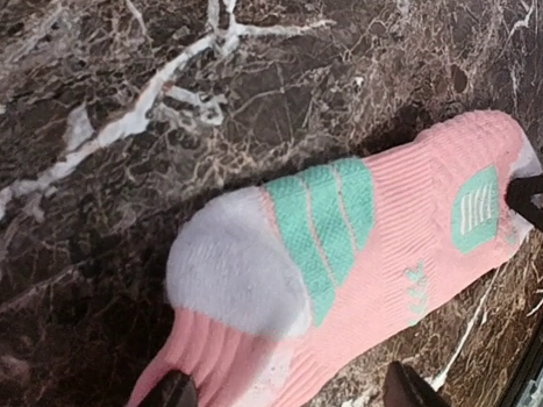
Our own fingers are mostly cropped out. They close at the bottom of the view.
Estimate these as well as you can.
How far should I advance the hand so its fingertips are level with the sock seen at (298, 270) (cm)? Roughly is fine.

4 cm more.

